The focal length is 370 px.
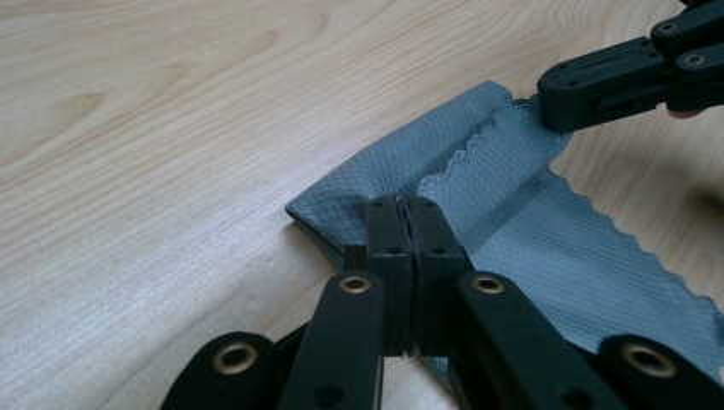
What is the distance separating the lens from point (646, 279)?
15.8cm

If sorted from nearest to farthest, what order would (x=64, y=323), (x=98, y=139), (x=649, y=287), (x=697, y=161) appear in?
(x=64, y=323), (x=98, y=139), (x=649, y=287), (x=697, y=161)

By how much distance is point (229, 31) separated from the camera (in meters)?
0.176

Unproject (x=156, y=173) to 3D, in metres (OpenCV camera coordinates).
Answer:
(-0.074, -0.011, 0.132)

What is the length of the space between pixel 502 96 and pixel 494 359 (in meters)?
0.146

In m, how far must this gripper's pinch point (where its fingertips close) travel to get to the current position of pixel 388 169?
0.024

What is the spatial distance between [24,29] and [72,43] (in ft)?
0.056

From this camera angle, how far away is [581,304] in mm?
135

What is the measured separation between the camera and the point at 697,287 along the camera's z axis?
0.174m

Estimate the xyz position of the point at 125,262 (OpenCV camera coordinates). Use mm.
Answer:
(-74, 18, 116)

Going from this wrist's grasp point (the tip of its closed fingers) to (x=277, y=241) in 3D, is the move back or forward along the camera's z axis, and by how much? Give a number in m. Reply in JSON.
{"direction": "forward", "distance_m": 0.020}

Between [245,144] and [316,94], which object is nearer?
[245,144]

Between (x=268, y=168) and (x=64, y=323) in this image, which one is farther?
(x=268, y=168)

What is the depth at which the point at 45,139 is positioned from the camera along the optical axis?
0.128m

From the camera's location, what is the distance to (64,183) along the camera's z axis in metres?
0.122

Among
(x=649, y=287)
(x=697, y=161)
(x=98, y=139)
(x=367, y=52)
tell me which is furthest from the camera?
(x=697, y=161)

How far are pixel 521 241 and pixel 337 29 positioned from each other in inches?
5.56

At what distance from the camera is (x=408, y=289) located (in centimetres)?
7.7

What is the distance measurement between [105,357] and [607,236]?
0.197 meters

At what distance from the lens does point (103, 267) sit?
0.113 metres

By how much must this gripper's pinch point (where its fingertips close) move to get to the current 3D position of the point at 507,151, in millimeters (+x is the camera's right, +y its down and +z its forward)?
(43, -26, 21)

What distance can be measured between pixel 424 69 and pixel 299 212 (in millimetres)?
123

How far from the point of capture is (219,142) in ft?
0.476

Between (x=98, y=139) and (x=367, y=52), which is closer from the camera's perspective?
(x=98, y=139)

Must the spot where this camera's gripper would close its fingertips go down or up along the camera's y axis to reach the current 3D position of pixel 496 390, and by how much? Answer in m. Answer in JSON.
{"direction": "down", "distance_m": 0.020}

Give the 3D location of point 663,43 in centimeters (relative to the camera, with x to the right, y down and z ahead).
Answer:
(10.8, -5.8, 13.1)

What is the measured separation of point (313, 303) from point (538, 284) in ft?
0.275
